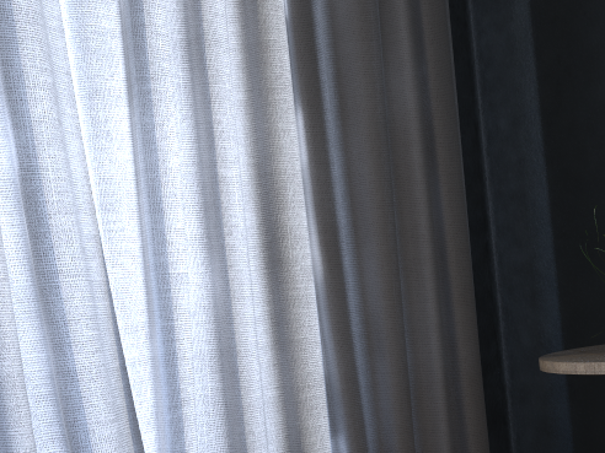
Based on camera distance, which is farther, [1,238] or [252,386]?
[252,386]

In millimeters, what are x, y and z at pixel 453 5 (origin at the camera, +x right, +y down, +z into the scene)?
(373, -544, 2708)

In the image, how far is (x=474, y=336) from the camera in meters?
2.31

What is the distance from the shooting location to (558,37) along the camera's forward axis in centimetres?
252

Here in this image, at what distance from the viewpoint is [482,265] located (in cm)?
267

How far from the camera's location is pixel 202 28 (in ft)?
6.52

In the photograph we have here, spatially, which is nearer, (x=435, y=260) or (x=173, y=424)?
(x=173, y=424)

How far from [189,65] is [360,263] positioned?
52 cm

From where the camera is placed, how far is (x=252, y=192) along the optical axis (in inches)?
81.2

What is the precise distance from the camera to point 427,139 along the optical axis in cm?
236

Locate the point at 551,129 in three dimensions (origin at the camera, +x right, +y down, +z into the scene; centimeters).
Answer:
(58, -23, 254)

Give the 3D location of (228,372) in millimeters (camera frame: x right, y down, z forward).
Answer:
(-132, 262, 1951)

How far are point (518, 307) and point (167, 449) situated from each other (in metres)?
1.10

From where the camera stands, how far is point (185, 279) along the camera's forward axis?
6.22 feet

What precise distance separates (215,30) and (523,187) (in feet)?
3.13

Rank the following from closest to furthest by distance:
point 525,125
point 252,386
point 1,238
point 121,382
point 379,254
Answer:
point 1,238 → point 121,382 → point 252,386 → point 379,254 → point 525,125

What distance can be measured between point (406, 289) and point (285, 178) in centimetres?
38

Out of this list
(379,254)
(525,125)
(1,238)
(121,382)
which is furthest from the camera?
(525,125)

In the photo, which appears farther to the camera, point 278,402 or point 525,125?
point 525,125

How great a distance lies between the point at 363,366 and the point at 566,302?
61 cm

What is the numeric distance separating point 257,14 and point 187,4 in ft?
0.46

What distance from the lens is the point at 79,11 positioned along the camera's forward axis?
1.88 m

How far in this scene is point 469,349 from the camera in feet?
7.54
